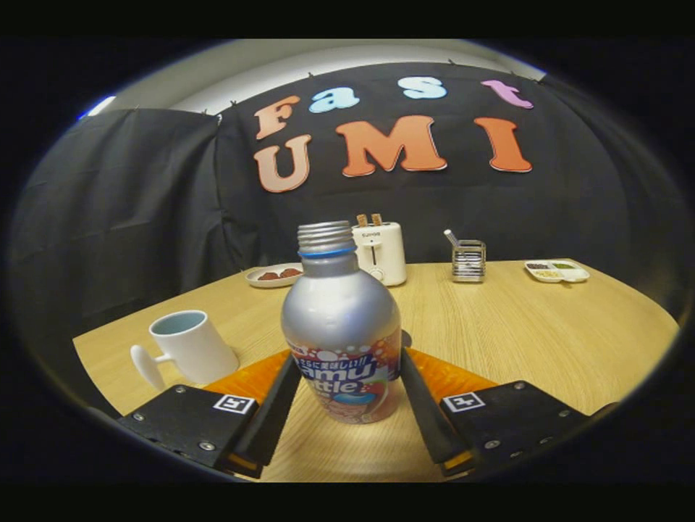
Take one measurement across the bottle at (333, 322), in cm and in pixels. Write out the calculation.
Real size: about 6.1 cm
Opposite edges: (281, 322), (400, 322)
Size in pixels = 400 - 281 = 119 px
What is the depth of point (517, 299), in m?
0.341
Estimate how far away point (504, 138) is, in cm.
55.9
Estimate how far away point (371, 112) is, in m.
0.687
